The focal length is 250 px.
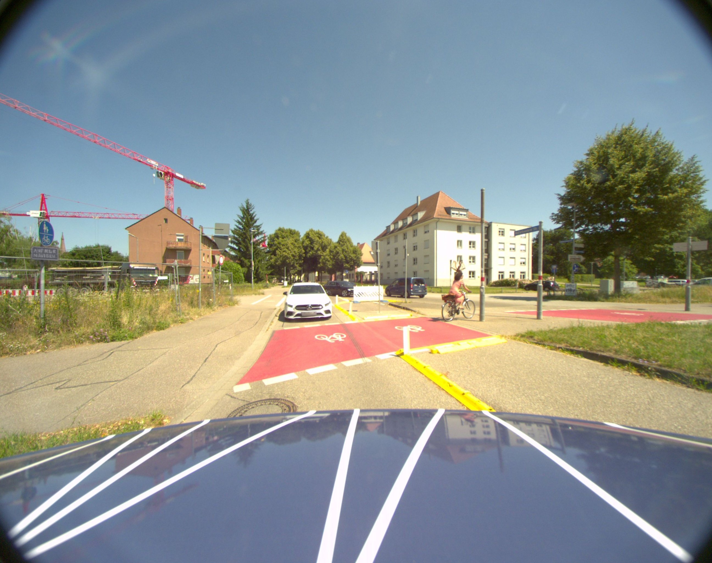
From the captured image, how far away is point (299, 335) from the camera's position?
755 centimetres

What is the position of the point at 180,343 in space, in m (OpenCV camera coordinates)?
(-4.58, 1.53, 6.47)

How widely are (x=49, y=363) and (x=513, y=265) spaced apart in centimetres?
5692

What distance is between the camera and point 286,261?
66.6 m

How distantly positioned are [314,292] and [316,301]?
1.90 metres

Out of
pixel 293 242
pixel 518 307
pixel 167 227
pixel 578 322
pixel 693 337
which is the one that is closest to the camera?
pixel 693 337

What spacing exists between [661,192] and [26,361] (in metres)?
28.2

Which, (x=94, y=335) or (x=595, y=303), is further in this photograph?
(x=595, y=303)

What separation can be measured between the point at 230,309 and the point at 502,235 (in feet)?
163

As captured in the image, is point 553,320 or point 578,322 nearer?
point 578,322

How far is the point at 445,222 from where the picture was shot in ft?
141

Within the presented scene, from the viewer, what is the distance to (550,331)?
7.72 meters

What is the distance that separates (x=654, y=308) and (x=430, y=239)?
105 ft

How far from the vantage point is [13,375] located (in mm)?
4267

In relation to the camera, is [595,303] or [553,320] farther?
[595,303]

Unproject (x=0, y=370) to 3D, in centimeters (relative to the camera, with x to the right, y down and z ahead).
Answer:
(-637, 154, 446)

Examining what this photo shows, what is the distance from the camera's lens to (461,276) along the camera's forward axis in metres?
40.1

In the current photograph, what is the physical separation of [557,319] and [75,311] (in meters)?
15.7

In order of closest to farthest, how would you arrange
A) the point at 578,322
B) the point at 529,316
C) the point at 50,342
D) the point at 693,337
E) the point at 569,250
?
the point at 50,342
the point at 693,337
the point at 578,322
the point at 529,316
the point at 569,250

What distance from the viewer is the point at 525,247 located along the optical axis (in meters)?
49.7

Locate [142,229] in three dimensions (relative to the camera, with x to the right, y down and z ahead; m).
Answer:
(-32.96, -8.40, 38.32)

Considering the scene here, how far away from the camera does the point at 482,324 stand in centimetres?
852

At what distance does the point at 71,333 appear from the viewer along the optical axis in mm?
5713
